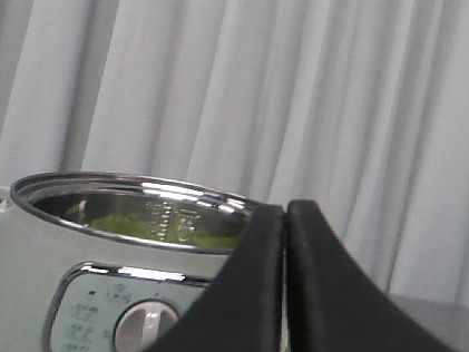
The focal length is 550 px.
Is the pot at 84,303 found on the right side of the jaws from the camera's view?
no
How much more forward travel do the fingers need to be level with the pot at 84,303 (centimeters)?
approximately 16.9 centimeters
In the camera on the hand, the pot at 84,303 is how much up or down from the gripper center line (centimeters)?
16.6 centimeters down
